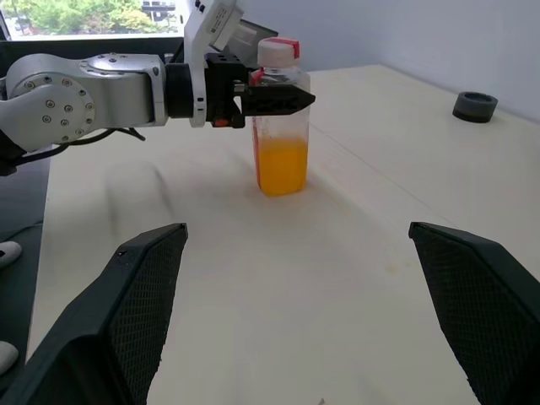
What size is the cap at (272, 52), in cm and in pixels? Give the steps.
True size ~ 3.8 cm
Edge pixels: (258, 52), (299, 52)
Apparent size = 299 - 258 = 41 px
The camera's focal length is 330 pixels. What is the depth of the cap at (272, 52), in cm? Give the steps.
Depth = focal length * true size / apparent size = 330 * 3.8 / 41 = 30.6 cm
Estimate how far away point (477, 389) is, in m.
0.07
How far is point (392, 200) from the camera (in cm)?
38.0
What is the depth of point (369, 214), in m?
0.36
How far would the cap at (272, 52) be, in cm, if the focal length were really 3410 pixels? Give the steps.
Depth = focal length * true size / apparent size = 3410 * 3.8 / 41 = 316.0 cm
